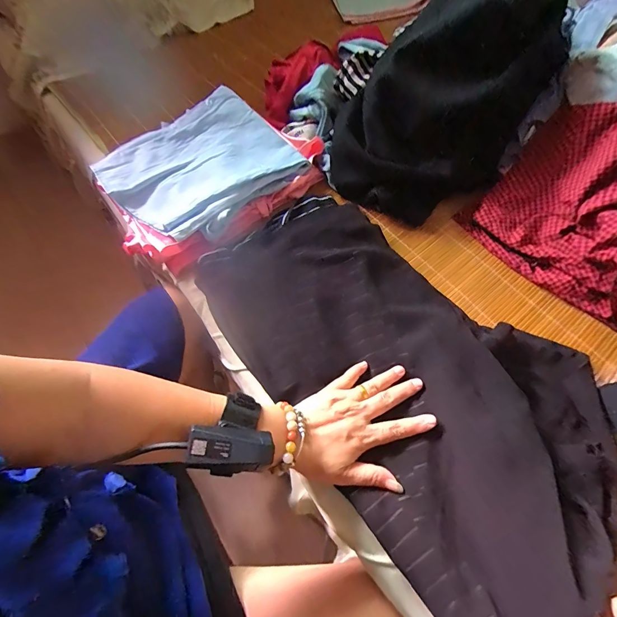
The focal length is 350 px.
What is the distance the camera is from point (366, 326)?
451 millimetres

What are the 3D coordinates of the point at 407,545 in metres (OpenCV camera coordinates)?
(0.091, 0.217, 0.323)

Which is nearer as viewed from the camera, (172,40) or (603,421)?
(603,421)

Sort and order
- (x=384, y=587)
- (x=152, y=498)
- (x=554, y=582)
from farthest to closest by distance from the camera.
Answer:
(x=152, y=498)
(x=384, y=587)
(x=554, y=582)

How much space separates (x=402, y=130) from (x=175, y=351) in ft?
1.53

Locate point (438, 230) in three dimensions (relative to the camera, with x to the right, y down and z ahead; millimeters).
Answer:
(196, -117, 533)

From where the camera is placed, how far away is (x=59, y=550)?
0.21m

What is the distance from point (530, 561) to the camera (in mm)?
285

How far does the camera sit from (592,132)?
0.47 m

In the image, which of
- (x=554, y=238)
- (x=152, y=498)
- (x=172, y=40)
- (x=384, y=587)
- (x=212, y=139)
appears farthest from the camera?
(x=172, y=40)

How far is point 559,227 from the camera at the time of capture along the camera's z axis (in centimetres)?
47.1

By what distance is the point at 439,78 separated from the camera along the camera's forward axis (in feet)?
1.56

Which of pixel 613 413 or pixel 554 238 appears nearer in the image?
pixel 613 413

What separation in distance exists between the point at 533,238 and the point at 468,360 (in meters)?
0.21

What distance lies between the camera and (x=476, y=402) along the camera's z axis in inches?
14.86

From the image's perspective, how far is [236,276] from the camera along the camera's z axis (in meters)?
0.47

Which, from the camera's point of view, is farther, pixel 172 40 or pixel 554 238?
pixel 172 40

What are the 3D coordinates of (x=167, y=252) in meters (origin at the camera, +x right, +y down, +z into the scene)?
(-0.195, -0.077, 0.488)

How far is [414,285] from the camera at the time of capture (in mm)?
480

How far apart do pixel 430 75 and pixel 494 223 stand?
0.22 meters

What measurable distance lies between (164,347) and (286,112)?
0.46 metres

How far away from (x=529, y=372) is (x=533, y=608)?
227 millimetres

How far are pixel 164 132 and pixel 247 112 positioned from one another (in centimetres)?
14.1
